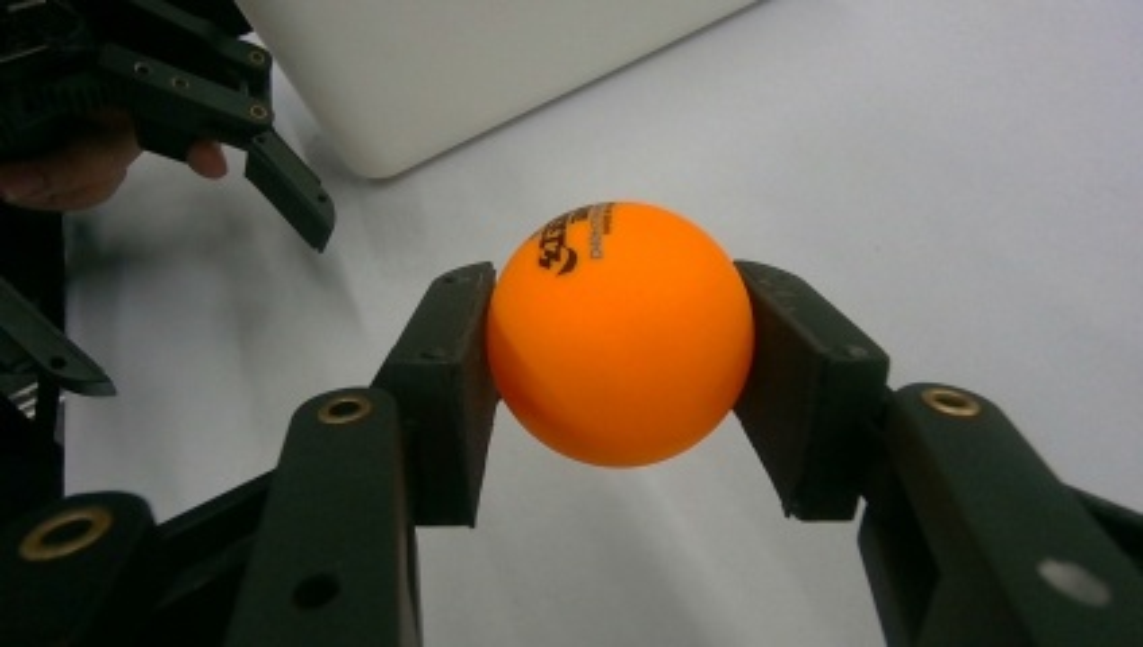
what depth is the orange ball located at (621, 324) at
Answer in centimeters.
approx. 8.2 cm

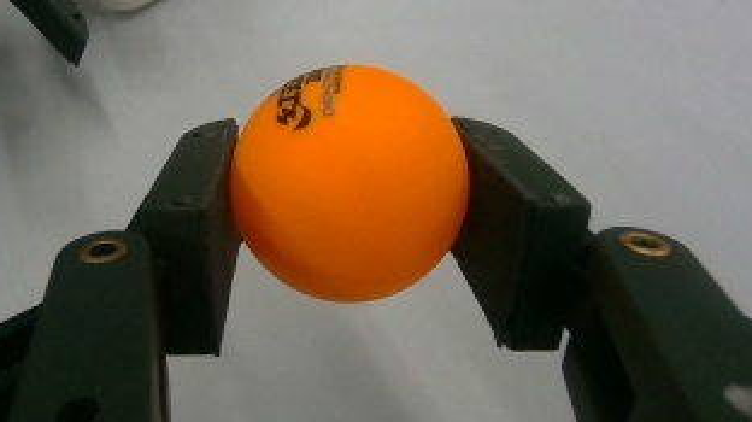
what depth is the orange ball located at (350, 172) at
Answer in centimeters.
approx. 8.2 cm

